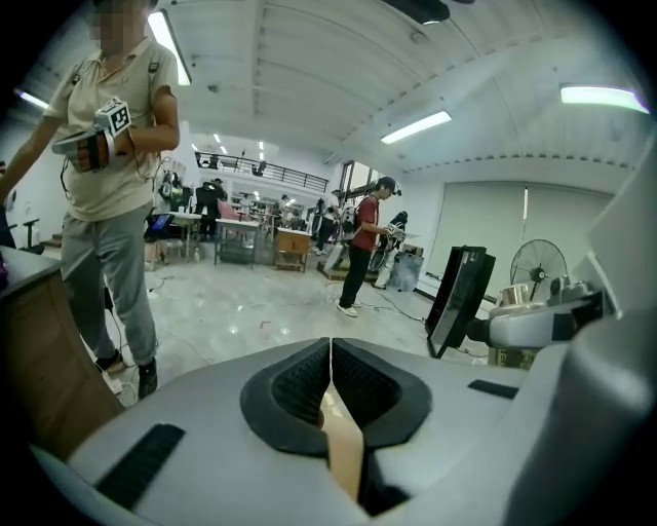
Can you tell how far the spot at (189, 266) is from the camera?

6.3 feet

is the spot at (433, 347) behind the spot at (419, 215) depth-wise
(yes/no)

No

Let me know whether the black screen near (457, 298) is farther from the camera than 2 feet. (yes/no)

Yes

